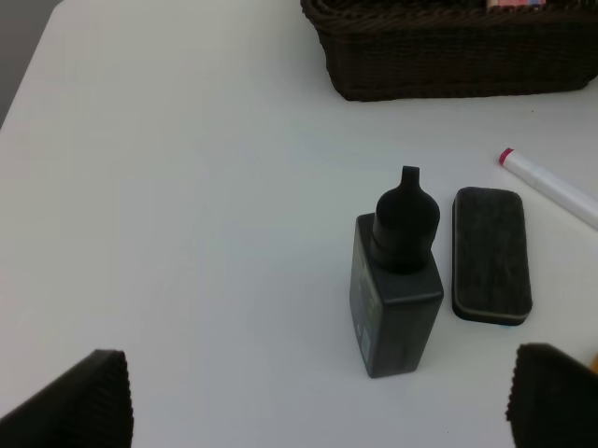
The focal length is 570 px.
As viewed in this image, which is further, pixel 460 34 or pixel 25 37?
pixel 25 37

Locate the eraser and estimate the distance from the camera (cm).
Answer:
(491, 254), 40.8 cm

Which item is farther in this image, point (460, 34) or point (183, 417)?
point (460, 34)

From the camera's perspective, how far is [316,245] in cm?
44.3

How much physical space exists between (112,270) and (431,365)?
0.797 ft

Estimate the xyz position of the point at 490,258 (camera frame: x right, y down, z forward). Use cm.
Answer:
(13.6, 2.6, 40.6)

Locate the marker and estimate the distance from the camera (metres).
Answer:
(551,185), 0.455 metres

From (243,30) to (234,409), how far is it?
1.312 ft

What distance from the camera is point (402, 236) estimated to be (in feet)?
0.921

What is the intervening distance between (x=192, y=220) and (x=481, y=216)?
22.6cm

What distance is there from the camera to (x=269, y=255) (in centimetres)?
43.9

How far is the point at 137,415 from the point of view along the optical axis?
14.45 inches

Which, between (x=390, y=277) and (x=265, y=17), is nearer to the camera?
(x=390, y=277)

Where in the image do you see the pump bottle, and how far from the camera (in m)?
(397, 289), 0.297 m

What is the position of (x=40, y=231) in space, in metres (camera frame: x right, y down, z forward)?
(-0.205, 0.008, 0.456)

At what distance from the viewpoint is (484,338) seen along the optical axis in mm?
393

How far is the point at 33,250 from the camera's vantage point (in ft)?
1.464

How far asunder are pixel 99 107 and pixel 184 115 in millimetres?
82

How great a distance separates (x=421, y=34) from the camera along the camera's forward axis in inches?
18.31

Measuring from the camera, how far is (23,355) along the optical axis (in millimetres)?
395
